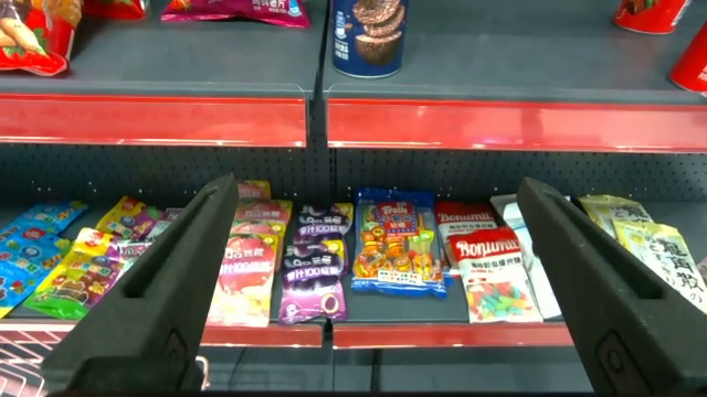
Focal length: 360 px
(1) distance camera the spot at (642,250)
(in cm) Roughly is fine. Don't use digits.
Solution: sixty-eight centimetres
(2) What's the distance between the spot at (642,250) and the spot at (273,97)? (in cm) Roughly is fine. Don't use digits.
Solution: seventy-four centimetres
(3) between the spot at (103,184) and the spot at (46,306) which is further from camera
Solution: the spot at (103,184)
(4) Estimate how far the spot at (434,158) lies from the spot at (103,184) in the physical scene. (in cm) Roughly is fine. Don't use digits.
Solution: sixty-nine centimetres
